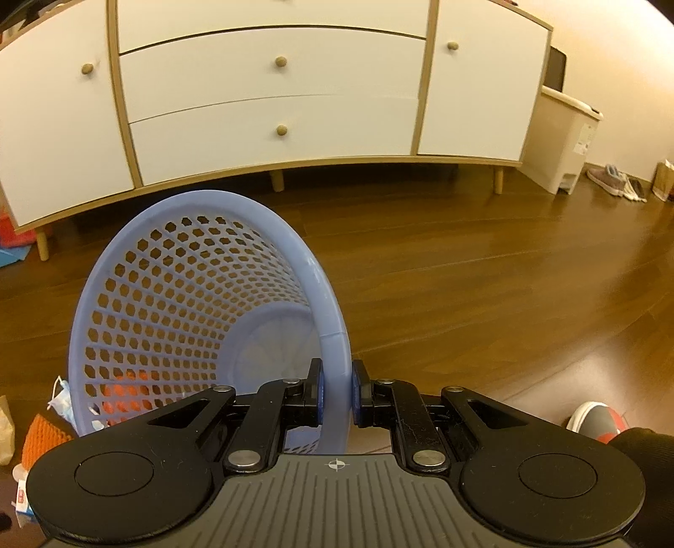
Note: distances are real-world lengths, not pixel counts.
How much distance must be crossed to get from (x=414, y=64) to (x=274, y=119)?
1.152 feet

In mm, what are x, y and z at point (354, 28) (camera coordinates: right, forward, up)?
(71, 483, 539)

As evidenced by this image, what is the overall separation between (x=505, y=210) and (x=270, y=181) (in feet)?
2.531

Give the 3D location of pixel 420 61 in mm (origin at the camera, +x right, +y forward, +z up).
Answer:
(231, 554, 521)

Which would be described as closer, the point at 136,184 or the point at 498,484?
the point at 498,484

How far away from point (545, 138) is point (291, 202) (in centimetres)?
107.3

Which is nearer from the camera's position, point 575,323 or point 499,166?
point 575,323

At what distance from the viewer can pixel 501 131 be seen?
709 mm

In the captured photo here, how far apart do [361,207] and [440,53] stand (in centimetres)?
47.4

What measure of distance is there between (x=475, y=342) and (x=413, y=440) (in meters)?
0.486

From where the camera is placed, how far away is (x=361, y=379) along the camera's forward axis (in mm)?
101

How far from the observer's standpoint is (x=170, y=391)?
197 millimetres

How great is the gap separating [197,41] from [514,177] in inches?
50.23

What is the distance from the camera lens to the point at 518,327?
500 mm

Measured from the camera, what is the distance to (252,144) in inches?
23.98

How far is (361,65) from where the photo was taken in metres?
0.552

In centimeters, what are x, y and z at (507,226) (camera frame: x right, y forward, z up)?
(56.0, 79.7, 17.9)

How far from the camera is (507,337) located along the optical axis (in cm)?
48.5

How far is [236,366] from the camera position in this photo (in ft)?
0.769

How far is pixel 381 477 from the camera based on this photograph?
50mm

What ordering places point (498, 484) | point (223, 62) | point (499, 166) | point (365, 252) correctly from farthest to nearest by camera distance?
point (499, 166)
point (365, 252)
point (223, 62)
point (498, 484)

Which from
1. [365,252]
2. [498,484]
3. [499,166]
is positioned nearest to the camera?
[498,484]

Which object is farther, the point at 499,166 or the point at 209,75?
the point at 499,166
